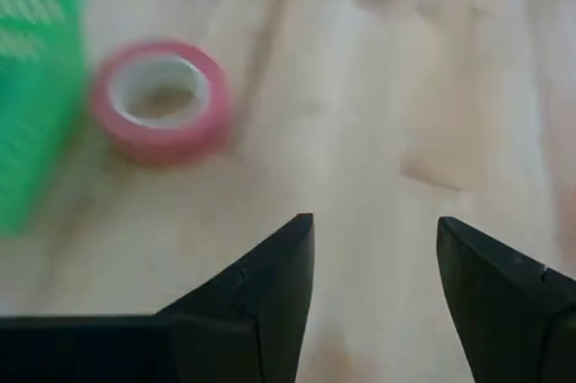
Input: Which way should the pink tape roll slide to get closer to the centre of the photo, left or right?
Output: Right.
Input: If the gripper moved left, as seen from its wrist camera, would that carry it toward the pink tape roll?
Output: Yes.
